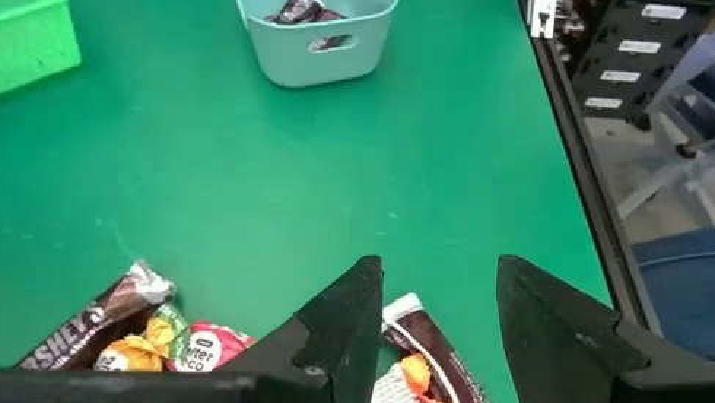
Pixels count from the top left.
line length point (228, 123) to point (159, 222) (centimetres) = 8.3
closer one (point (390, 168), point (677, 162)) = point (390, 168)
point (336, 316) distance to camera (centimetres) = 7.4
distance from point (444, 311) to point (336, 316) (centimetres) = 18.7
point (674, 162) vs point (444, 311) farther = point (674, 162)
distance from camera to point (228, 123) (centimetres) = 31.8
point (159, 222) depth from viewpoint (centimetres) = 27.1
